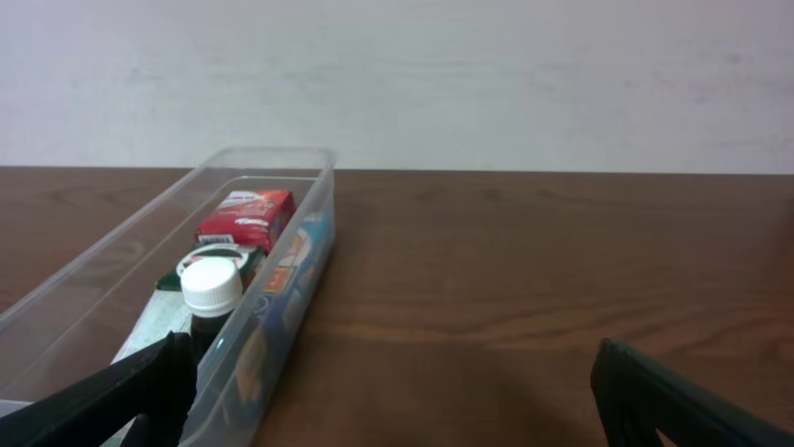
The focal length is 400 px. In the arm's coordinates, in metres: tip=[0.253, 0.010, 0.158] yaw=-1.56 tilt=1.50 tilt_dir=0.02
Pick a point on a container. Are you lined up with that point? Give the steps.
Container: at (67, 324)
Where the gripper would land if lowered vertically: below the picture
Error right in the picture ≈ -0.212 m
Error up in the picture ≈ 0.120 m
Picture right, in the arm's axes = (cos(yaw), sin(yaw)) = (cos(-1.56), sin(-1.56)) = (0.011, -1.000)
Picture up, in the arm's axes = (-sin(yaw), cos(yaw)) = (1.000, 0.011)
Move = error right × picture right + error up × picture up = -0.212 × (0.011, -1.000) + 0.120 × (1.000, 0.011) = (0.118, 0.213) m
Target = tip + move = (0.253, 0.010) + (0.118, 0.213) = (0.371, 0.223) m
Length of the move = √(0.118² + 0.213²) = 0.244 m
Lined up (within 0.02 m)? 0.244 ≥ 0.02, so no
